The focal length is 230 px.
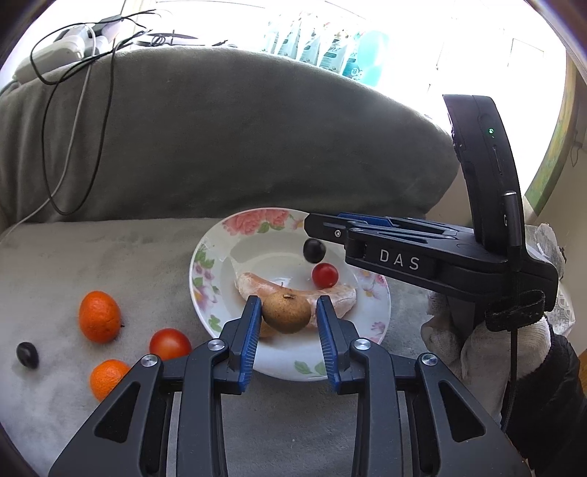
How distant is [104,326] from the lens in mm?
114

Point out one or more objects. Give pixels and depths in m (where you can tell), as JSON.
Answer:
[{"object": "dark grape", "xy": [314, 251]}, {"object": "sofa backrest", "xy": [219, 139], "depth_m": 0.216}, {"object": "brown round fruit", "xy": [286, 311], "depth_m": 0.114}, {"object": "cherry tomato", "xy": [324, 276], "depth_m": 0.208}, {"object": "peeled citrus segment", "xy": [340, 297], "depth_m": 0.184}, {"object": "floral white plate", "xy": [206, 286], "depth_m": 0.163}]

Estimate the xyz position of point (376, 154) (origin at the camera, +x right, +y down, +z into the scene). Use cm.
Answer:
(12.7, -13.0, 29.1)

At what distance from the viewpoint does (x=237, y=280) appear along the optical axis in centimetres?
18.9

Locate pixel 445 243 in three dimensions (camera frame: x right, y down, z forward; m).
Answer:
(0.073, 0.000, 0.088)

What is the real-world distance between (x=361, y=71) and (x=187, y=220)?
1.942 feet

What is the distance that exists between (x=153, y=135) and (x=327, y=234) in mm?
202

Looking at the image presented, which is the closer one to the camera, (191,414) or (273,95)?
(191,414)

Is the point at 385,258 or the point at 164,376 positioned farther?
the point at 385,258

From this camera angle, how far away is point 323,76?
0.647 feet

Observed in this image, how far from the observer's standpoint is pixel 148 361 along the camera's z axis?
6.4 centimetres

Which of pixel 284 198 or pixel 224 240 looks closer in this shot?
pixel 224 240

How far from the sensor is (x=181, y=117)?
7.23 inches

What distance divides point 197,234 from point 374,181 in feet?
0.871

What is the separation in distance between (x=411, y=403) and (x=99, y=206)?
33.8 cm

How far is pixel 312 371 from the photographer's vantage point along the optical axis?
0.133m

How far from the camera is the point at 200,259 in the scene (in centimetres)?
17.4

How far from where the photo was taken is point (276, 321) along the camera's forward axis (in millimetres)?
115
